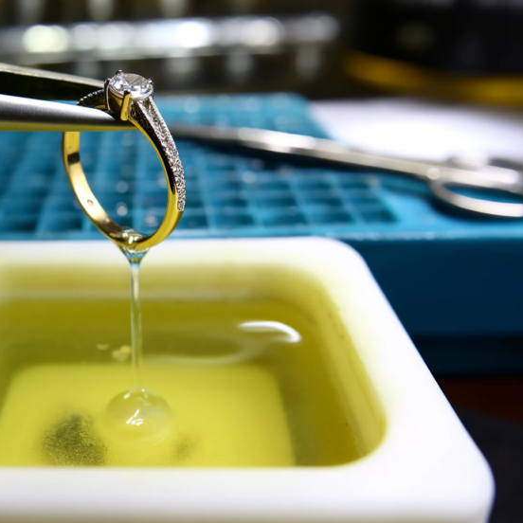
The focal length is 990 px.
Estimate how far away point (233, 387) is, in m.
0.159
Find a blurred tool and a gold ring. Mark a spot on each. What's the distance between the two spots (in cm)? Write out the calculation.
Blurred tool: at (408, 166), depth ≈ 21.7 cm
Gold ring: at (156, 131), depth ≈ 14.1 cm
Offset across the image ≈ 5.8 cm
Depth offset = 21.7 − 14.1 = 7.6 cm
Straight-line distance = √(offset across the image² + depth offset²) = √(5.8² + 7.6²) = 9.6 cm
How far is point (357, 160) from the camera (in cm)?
22.3
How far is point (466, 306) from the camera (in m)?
0.182
